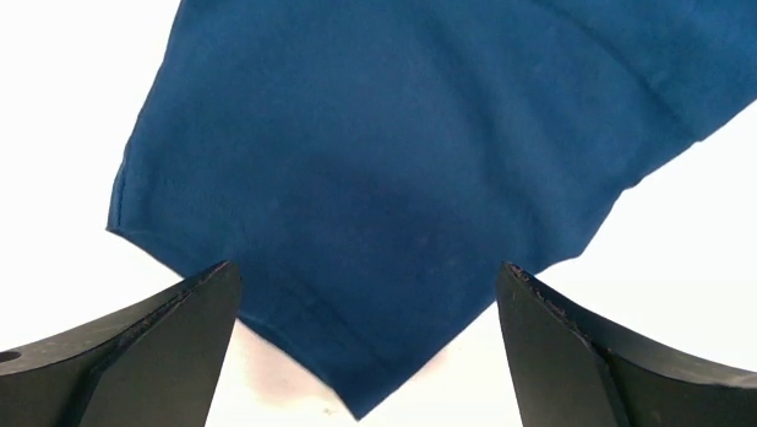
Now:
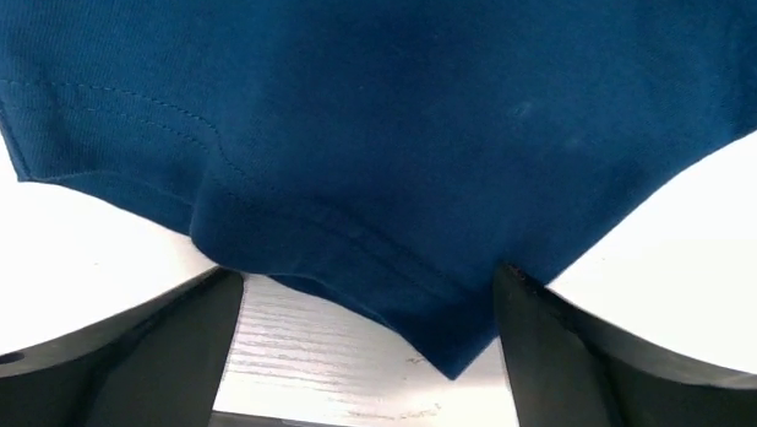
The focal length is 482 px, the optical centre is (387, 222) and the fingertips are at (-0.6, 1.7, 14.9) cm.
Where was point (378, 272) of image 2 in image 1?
[318, 333]
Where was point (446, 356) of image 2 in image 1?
[357, 401]
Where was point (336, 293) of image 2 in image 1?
[286, 343]
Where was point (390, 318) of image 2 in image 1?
[322, 366]
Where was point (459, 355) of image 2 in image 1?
[366, 401]
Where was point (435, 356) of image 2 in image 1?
[350, 400]
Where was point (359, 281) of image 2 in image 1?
[305, 336]
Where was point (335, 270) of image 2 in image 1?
[290, 326]
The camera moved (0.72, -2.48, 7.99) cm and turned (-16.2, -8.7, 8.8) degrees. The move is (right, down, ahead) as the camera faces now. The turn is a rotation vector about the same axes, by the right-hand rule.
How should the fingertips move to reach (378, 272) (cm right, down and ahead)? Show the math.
Same point in image 1: (318, 333)
Lens distortion: small
Corrected for the turn = (318, 333) rotated by (16.2, 8.7, -8.8) degrees = (400, 198)
Parallax in y = 198 − 272 = -74 px
Pixels from centre = 198 − 222 = -24 px
Depth = (focal length × move down − pixels from centre × move ahead) ÷ parallax = (482 × (-2.48) − (-24) × 7.99) ÷ (-74) = (-1195.36 − (-191.76)) ÷ (-74) = -1003.6 ÷ (-74) = 13.6 cm
Right of the camera = (x − centre x) × depth ÷ focal length = (378 − 387) × 13.6 ÷ 482 = -0.3 cm
Down from the camera = (y − centre y) × depth ÷ focal length = (272 − 222) × 13.6 ÷ 482 = 1.4 cm
From the fingertips = (right, down, depth) − fingertips = (-0.3, 1.4, 13.6) − (-0.6, 1.7, 14.9) = (0.3, -0.3, -1.3) cm
Between the fingers? maybe
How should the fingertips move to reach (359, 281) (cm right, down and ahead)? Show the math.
Same point in image 1: (305, 336)
Lens distortion: small
Corrected for the turn = (305, 336) rotated by (16.2, 8.7, -8.8) degrees = (388, 203)
Parallax in y = 203 − 281 = -78 px
Pixels from centre = 203 − 222 = -19 px
Depth = (focal length × move down − pixels from centre × move ahead) ÷ parallax = (482 × (-2.48) − (-19) × 7.99) ÷ (-78) = (-1195.36 − (-151.81)) ÷ (-78) = -1043.55 ÷ (-78) = 13.4 cm
Right of the camera = (x − centre x) × depth ÷ focal length = (359 − 387) × 13.4 ÷ 482 = -0.8 cm
Down from the camera = (y − centre y) × depth ÷ focal length = (281 − 222) × 13.4 ÷ 482 = 1.6 cm
From the fingertips = (right, down, depth) − fingertips = (-0.8, 1.6, 13.4) − (-0.6, 1.7, 14.9) = (-0.2, -0.1, -1.5) cm
Between the fingers? maybe
